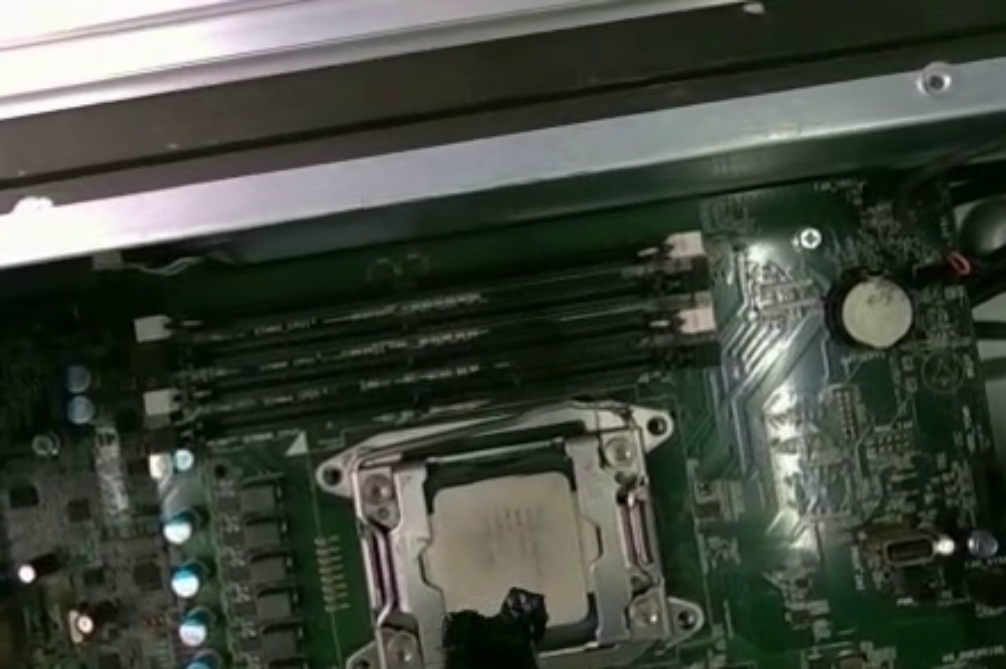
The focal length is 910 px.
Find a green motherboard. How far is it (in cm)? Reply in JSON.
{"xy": [246, 472], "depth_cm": 26.5}
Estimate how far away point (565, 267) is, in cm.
26.5
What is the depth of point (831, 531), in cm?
26.3
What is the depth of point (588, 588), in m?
0.257
